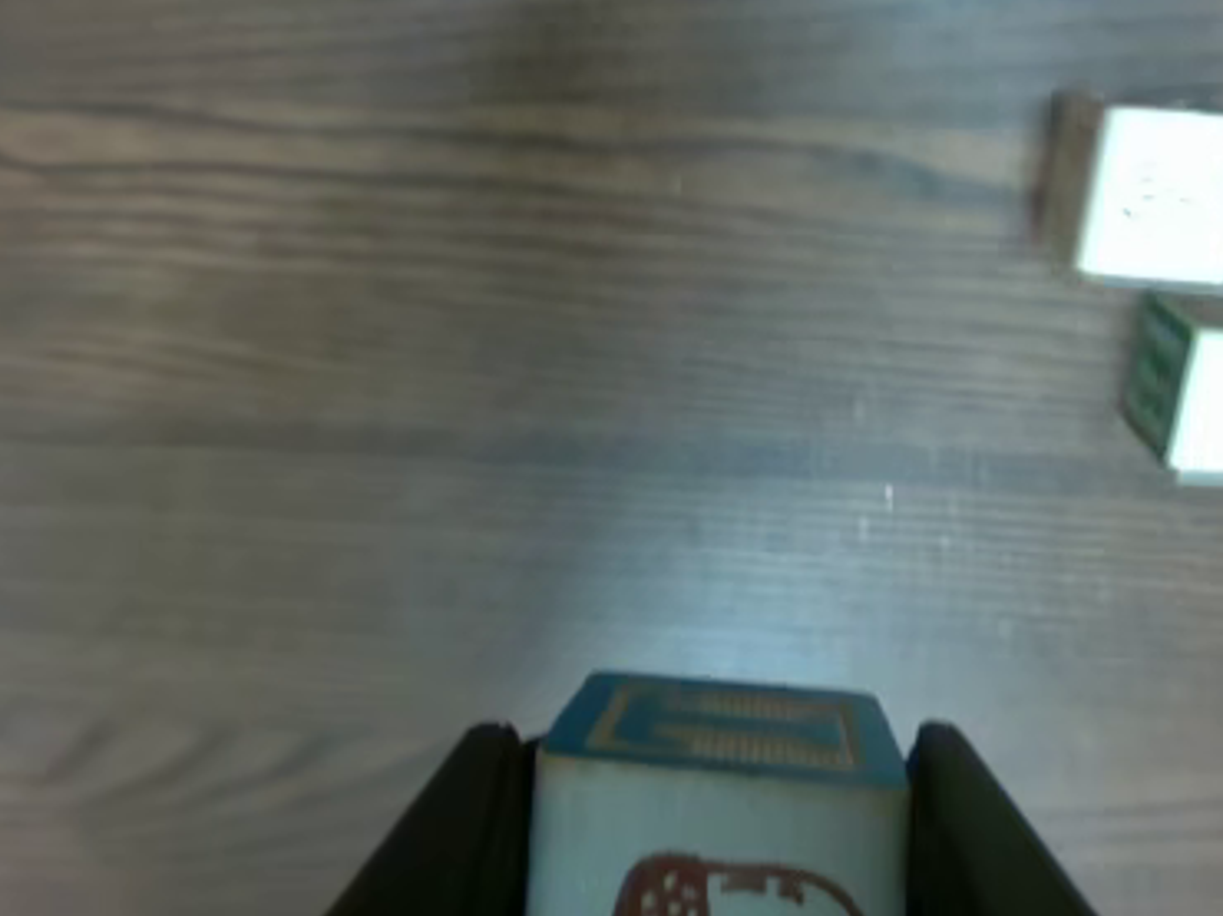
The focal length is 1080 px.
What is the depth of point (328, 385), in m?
0.25
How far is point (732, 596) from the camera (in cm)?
26.5
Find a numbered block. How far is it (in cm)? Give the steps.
Pixel: (1155, 170)
Opposite edges: (1144, 286), (1169, 110)
Apparent span = √((1169 - 1144)² + (286 - 110)²) = 178 px
Physical span ≈ 3.2 cm
Depth = focal length · physical span / apparent span = 1080 · 3.2 / 178 = 19.4 cm
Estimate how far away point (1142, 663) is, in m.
0.27
